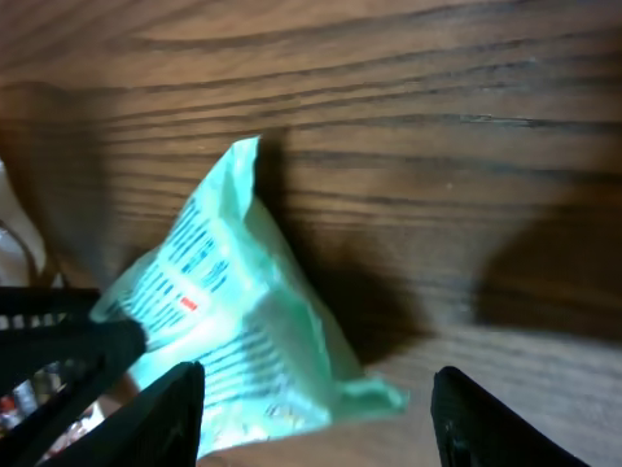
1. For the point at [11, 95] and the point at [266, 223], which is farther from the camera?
The point at [11, 95]
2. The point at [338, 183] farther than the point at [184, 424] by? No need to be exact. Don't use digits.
Twenty-seven millimetres
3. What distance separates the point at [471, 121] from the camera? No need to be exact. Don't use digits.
Eighty-nine millimetres
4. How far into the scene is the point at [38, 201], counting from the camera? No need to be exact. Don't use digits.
One hundred ninety-six millimetres
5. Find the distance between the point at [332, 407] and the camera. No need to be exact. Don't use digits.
One hundred twelve millimetres
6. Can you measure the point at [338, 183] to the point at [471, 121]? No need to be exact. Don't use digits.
Thirty-six millimetres
